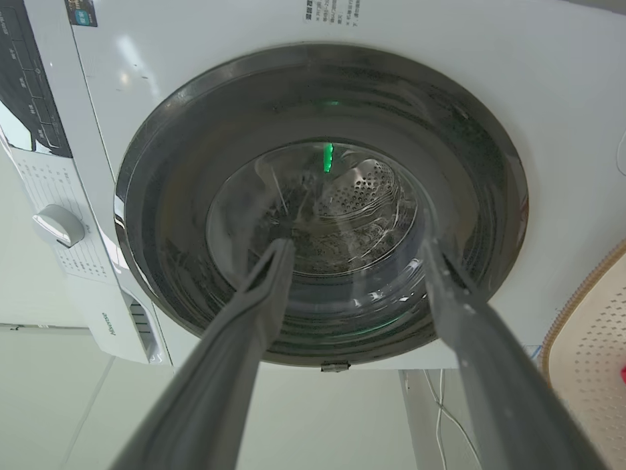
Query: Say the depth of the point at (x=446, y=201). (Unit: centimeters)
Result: The point at (x=446, y=201) sits about 38 cm away.
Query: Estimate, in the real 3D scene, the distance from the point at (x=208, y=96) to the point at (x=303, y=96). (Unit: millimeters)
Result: About 84 mm.
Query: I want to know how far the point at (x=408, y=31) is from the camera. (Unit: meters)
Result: The point at (x=408, y=31) sits about 0.29 m away.
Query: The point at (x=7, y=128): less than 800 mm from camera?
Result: yes
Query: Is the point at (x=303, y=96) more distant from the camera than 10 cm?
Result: yes
